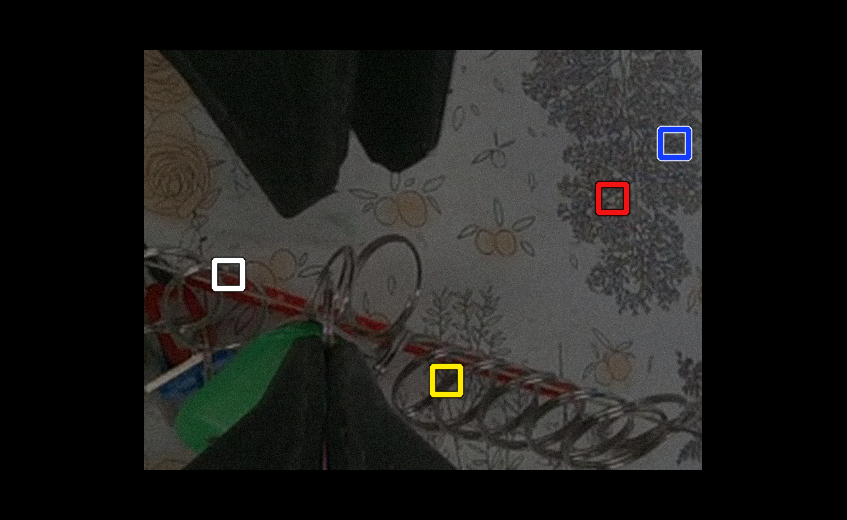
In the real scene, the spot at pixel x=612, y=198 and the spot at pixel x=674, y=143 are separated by 0.042 metres, point to point.
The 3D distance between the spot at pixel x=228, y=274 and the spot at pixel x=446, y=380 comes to 0.078 metres.
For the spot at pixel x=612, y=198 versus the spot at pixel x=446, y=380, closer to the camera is the spot at pixel x=446, y=380.
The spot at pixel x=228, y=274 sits 0.233 metres from the camera.
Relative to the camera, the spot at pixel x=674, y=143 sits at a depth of 0.335 metres.
